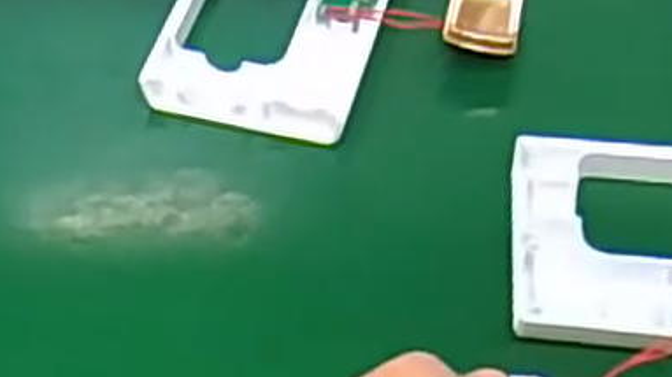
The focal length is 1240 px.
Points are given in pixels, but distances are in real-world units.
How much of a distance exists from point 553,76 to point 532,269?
100mm

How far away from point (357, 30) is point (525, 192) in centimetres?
8.3

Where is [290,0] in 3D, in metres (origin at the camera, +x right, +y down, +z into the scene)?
(-0.016, -0.064, 0.422)

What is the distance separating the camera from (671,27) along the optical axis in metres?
0.434

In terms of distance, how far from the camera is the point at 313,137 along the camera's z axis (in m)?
0.390

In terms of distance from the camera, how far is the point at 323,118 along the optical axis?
386mm

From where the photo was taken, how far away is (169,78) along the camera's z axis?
39.7 centimetres

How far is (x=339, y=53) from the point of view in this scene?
0.407m

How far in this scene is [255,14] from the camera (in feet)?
1.376

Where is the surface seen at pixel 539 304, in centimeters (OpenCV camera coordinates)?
(5.5, 3.1, 34.1)

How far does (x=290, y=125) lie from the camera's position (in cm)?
39.1

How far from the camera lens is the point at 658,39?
43.4 centimetres

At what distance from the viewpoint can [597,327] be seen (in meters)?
0.337

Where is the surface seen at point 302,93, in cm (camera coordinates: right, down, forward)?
(-1.1, -3.0, 39.3)
